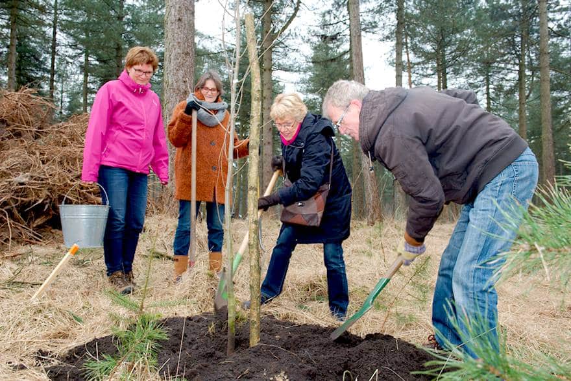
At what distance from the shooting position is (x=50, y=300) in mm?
3051

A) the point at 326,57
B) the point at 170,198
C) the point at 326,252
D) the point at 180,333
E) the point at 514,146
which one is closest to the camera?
the point at 514,146

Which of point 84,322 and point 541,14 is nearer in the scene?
point 84,322

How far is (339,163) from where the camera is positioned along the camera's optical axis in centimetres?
342

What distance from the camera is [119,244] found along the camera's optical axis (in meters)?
3.78

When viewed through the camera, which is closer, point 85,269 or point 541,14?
point 85,269

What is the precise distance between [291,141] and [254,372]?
1790 mm

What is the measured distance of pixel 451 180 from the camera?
219 centimetres

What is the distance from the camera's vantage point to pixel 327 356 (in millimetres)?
2305

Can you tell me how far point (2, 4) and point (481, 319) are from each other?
55.1ft

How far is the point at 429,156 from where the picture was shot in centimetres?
218

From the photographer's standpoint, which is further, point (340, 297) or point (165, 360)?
point (340, 297)

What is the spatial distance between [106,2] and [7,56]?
3.79m

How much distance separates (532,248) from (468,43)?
1520cm

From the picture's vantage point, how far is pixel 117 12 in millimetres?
15961

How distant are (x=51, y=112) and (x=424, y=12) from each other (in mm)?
11314

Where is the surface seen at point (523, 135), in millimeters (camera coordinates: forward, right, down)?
(13094, 7258, -1659)

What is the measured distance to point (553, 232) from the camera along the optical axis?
0.84 m

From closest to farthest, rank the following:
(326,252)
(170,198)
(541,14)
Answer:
(326,252), (170,198), (541,14)

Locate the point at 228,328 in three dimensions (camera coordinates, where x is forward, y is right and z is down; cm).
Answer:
(252, -34, 81)

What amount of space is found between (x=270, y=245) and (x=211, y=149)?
7.89 feet

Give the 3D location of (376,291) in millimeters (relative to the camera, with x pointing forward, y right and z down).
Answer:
(2516, 533, 592)

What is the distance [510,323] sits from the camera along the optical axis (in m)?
3.22
